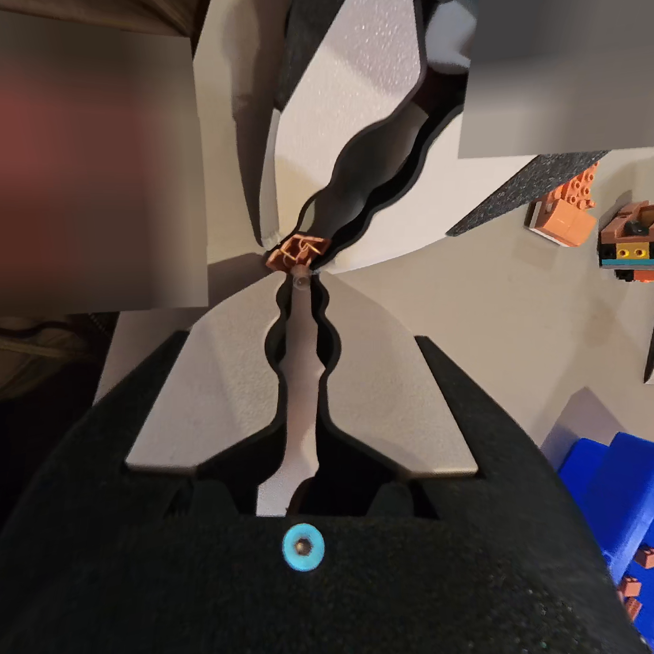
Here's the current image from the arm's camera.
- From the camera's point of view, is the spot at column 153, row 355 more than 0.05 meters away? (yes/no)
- yes
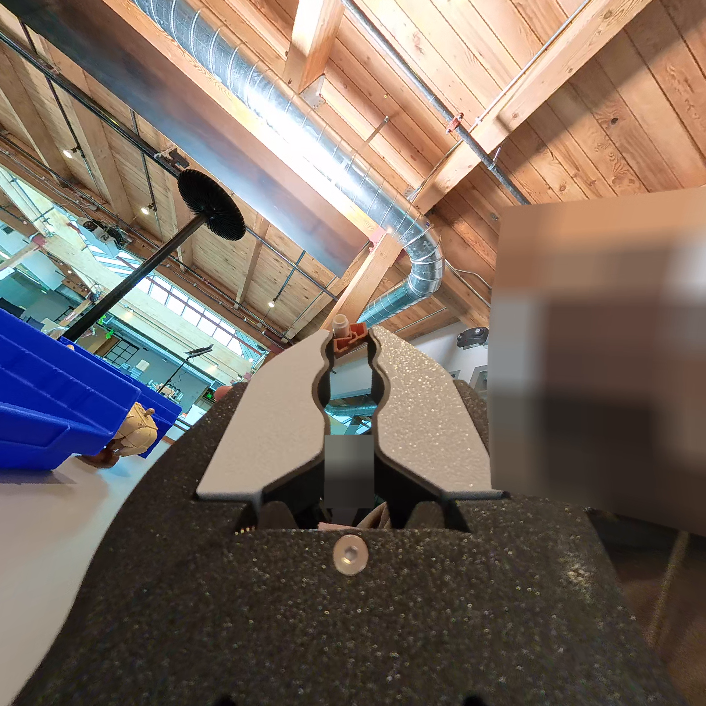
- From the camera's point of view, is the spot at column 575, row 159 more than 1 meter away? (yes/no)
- yes
